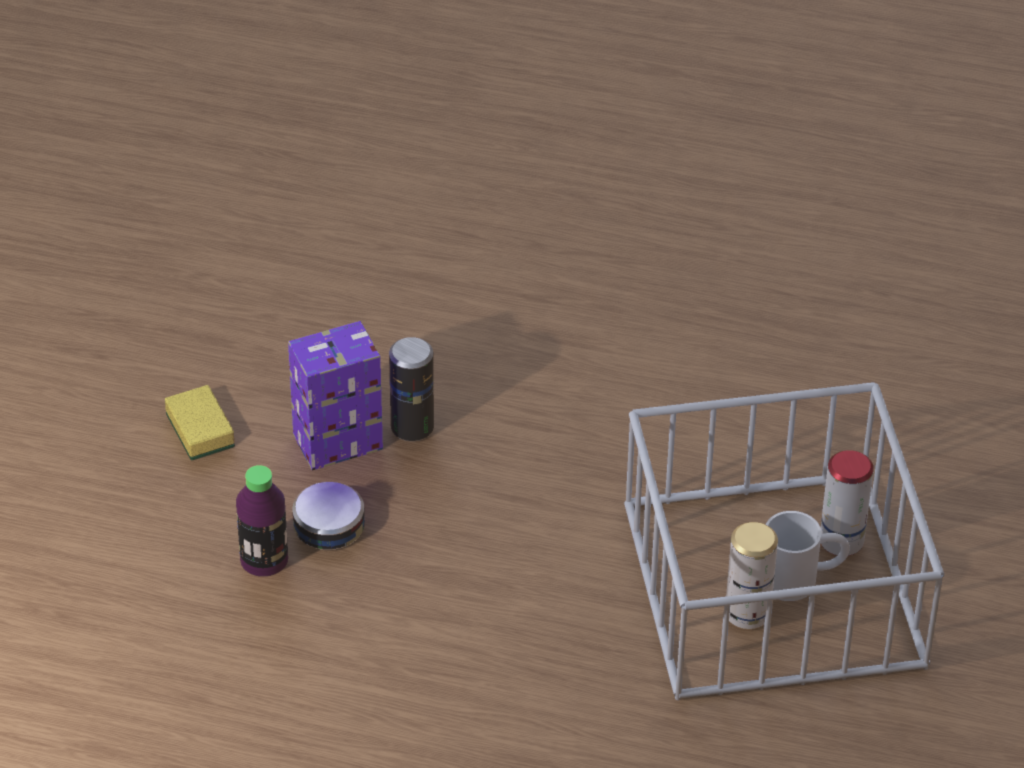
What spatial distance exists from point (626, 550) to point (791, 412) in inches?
10.02

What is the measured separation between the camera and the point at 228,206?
166.63 inches

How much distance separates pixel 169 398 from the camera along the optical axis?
12.931 feet

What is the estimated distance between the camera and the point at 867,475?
3.720 metres

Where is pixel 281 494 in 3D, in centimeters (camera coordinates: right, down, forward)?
(-26.7, 12.8, 372.4)

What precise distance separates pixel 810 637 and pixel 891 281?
27.23 inches

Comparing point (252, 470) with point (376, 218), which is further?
point (376, 218)

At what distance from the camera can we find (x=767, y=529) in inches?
143.97

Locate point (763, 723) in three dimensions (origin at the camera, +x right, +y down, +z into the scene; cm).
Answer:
(28.4, 38.3, 362.9)

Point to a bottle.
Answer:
(261,524)

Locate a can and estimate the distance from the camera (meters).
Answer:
[411,389], 3.865 meters

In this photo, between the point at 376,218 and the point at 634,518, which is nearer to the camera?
the point at 634,518

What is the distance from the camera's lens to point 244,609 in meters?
3.741

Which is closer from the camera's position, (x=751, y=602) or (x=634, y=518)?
(x=751, y=602)

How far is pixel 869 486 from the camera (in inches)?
147.04

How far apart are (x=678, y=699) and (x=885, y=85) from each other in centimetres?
113.4

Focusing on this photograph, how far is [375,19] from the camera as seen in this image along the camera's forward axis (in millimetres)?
4511

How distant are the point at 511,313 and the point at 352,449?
32.2 centimetres

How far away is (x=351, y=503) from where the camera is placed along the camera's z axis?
12.510ft
